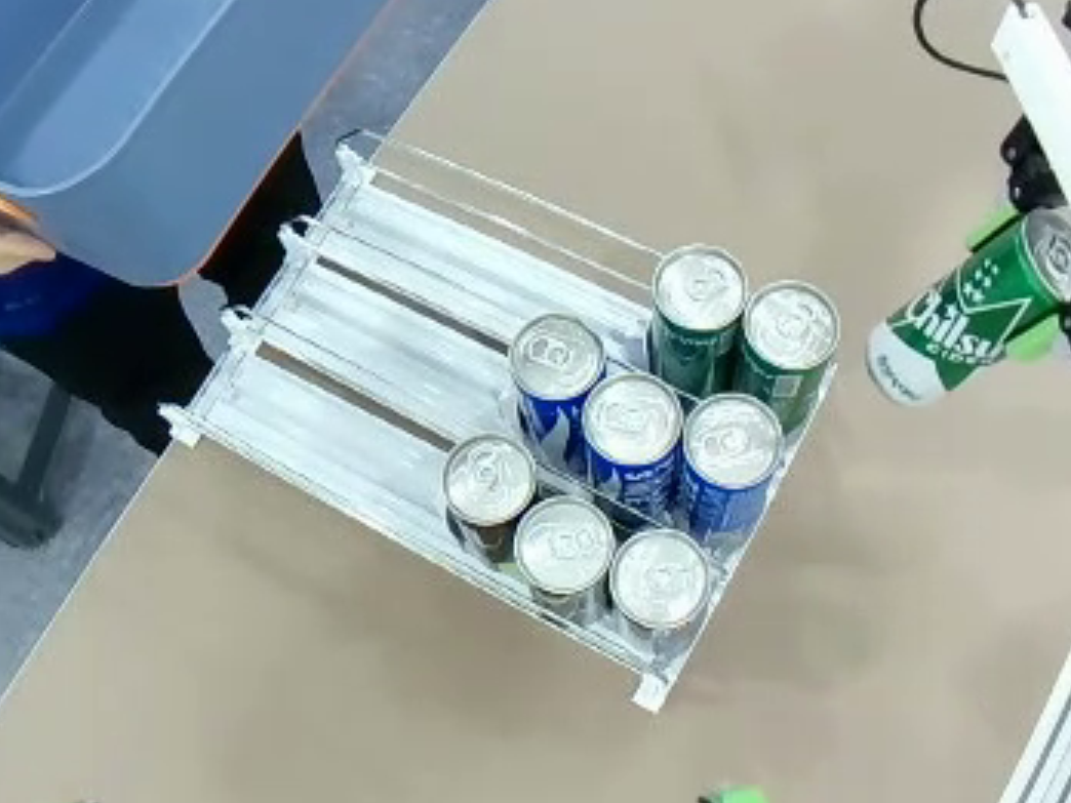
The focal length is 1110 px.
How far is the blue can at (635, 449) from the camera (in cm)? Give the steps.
Real size ≈ 4.7 cm
Endpoints: (586, 449), (678, 449)
Size in the image = 678 - 586 = 92 px
Distance from the camera = focal length · real size / size in the image = 1110 · 4.7 / 92 = 56.7 cm
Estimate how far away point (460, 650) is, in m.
0.687
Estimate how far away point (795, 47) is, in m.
0.771
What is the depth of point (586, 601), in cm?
63.3
